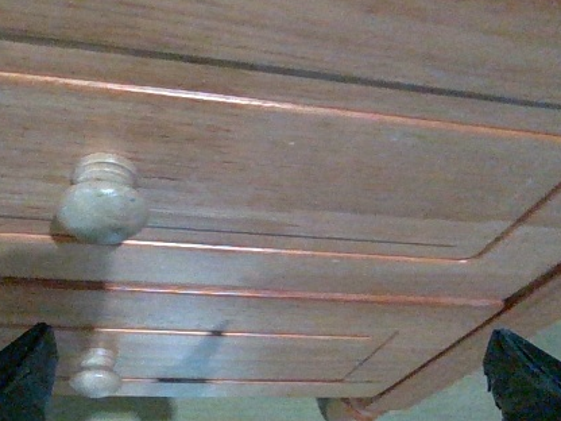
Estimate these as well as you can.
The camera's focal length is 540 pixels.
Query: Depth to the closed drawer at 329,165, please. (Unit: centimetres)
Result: 14.8 cm
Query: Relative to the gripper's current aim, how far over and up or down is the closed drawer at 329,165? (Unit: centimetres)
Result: right 2.1 cm, up 1.2 cm
